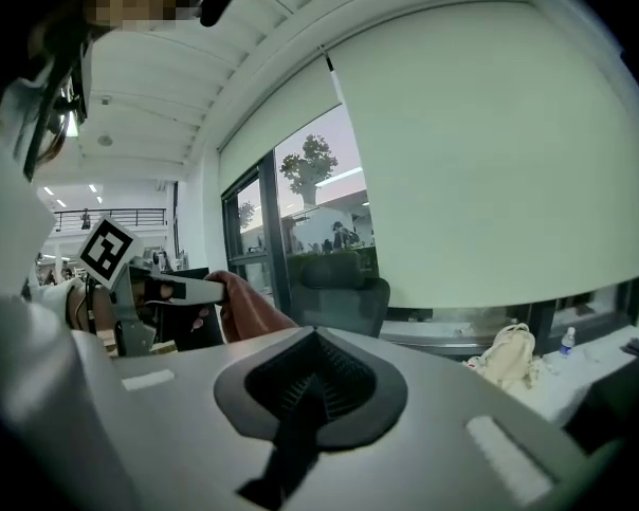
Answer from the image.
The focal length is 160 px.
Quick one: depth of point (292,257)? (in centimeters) Maybe 126.3 centimeters.
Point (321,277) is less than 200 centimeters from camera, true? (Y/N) Y
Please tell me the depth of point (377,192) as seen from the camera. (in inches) Approximately 27.4 inches.
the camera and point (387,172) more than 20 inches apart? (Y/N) Y
